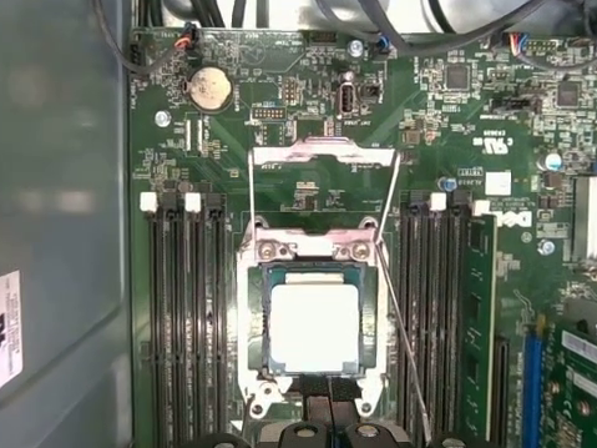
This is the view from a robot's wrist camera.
Need depth of the board at <439, 115> from the camera. Tell me briefly.
Answer:
The camera is 0.248m from the board at <439, 115>.
What is the distance between the camera and the cpu at <314, 326>? Tell me briefly.
Answer:
It's 0.246m away.
What is the direct line distance between the spot at <592, 201> and the socket at <314, 265>? Tell me briefly.
Answer:
About 0.144m.
Given 0.1m, is the thin lever at <403, 330> nearer the camera than that?
Answer:
no
So how far away from us is the plate at <320, 156> in this picture? Tell me briefly.
Answer:
Roughly 0.249m.
